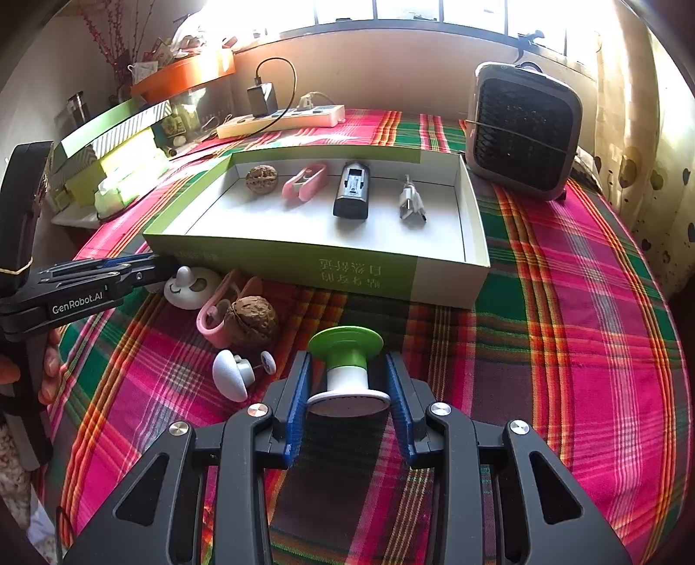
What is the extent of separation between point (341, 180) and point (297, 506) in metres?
0.222

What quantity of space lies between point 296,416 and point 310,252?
0.085 m

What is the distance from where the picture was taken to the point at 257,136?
0.405 meters

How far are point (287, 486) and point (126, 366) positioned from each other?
13.8cm

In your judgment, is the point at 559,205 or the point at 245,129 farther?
the point at 245,129

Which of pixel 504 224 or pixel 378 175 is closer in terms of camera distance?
pixel 504 224

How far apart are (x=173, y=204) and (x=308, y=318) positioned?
163 mm

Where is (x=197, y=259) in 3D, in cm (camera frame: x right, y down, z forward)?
(-10.5, -2.3, 16.8)

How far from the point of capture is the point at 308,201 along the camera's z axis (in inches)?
8.87

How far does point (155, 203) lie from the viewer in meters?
0.286

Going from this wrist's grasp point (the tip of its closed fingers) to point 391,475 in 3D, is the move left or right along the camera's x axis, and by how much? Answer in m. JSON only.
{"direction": "right", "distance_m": 0.019}

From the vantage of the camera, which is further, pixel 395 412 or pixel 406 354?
pixel 406 354

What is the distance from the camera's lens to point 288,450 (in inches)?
2.60

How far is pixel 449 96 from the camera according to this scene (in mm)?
425

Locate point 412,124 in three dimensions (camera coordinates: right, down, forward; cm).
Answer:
(11.3, -28.2, 38.0)

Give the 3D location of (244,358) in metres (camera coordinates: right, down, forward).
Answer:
(-0.056, 0.037, 0.137)

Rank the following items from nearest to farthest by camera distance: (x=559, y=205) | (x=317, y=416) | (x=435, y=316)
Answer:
(x=317, y=416) → (x=435, y=316) → (x=559, y=205)

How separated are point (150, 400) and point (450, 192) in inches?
11.17

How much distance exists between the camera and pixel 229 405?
0.120m

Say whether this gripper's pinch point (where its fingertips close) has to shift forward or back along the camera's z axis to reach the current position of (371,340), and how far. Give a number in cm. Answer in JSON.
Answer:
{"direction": "back", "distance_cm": 1.8}

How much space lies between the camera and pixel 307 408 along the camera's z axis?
0.097m

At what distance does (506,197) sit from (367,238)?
0.513ft

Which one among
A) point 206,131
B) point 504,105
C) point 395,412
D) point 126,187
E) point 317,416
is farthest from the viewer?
point 206,131

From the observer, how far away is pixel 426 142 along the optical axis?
31.9 cm

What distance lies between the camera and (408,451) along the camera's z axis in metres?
0.067

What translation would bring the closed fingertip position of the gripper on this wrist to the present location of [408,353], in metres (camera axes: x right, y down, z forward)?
(0.031, -0.005, 0.003)

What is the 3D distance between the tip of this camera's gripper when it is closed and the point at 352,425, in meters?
0.030
